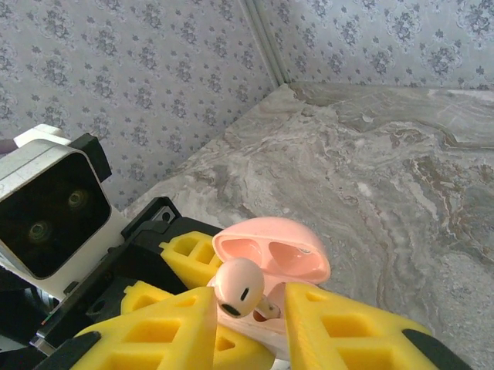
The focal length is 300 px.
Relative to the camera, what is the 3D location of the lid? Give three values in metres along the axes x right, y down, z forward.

(0.013, 0.022, 0.110)

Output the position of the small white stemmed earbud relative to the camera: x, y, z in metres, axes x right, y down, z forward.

(-0.002, 0.028, 0.088)

